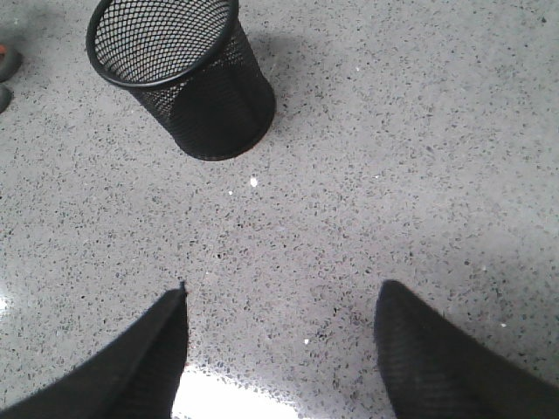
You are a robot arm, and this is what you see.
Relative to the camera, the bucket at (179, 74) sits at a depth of 21.7 cm.
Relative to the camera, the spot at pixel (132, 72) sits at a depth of 27.9 cm.
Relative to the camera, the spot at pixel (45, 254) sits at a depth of 31.4 cm.
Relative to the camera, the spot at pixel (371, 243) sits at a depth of 26.4 cm.
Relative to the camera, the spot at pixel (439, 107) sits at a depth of 28.5 cm.
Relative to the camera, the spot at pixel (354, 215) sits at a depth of 27.3 cm.
